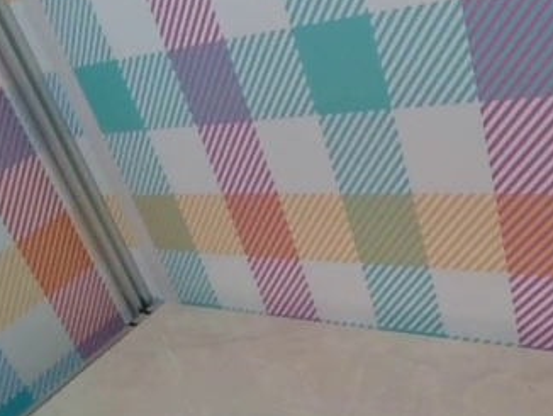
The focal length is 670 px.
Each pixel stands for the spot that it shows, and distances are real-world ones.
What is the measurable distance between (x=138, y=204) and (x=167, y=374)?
250mm

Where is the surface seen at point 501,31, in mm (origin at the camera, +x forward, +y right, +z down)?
(529, 179, -141)

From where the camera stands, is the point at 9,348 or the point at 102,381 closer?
the point at 102,381

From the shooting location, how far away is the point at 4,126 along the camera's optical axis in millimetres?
909

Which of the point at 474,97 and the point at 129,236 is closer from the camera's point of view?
the point at 474,97

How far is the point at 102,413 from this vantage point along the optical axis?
2.565 ft

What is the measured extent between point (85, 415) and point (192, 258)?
0.812 feet

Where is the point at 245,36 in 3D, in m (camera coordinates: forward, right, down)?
(0.690, -0.029, -0.168)

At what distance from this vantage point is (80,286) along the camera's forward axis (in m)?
0.99

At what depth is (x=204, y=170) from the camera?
2.711 ft

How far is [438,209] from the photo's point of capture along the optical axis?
647mm

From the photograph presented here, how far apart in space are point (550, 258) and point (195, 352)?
0.45 metres

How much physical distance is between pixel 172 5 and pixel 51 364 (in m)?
0.52

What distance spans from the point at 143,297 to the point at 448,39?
65.3 centimetres

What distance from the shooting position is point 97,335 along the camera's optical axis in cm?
101.1

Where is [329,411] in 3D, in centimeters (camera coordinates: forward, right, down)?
(65.2, 5.3, 20.4)

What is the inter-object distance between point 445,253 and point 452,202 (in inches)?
2.46

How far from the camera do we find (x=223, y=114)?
76.2cm

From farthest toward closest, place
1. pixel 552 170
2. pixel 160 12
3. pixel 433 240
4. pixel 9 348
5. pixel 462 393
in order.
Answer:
pixel 9 348 → pixel 160 12 → pixel 433 240 → pixel 462 393 → pixel 552 170

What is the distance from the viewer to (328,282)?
0.79 m

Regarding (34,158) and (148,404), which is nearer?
(148,404)

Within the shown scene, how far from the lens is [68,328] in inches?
38.34

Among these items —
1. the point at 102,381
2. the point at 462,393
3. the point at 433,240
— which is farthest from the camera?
the point at 102,381
